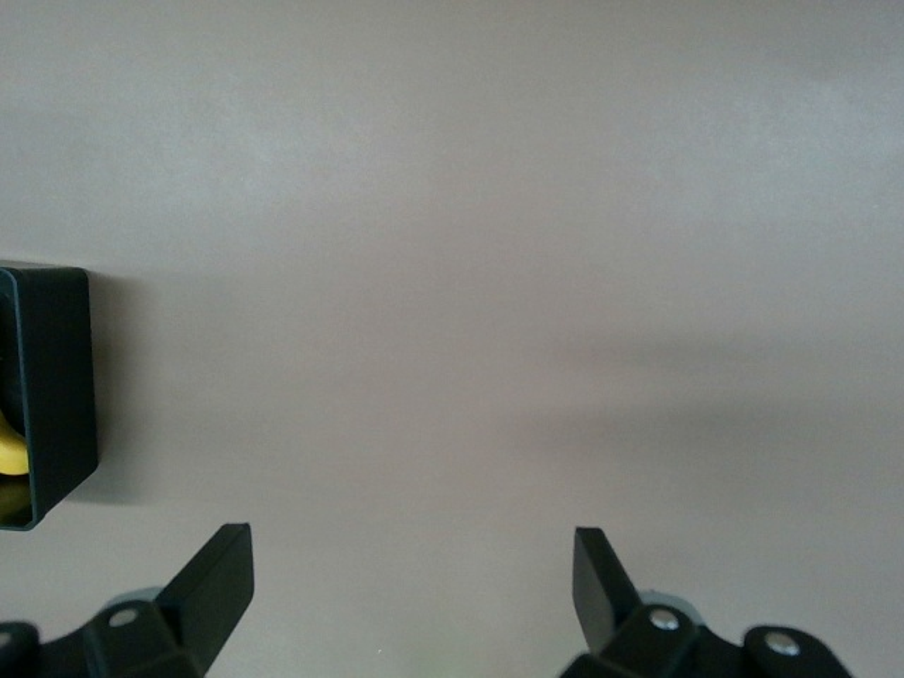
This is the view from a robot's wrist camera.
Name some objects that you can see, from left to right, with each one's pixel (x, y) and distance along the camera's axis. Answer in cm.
- yellow banana: [13, 447], 53.1 cm
- black plastic bin: [47, 394], 48.9 cm

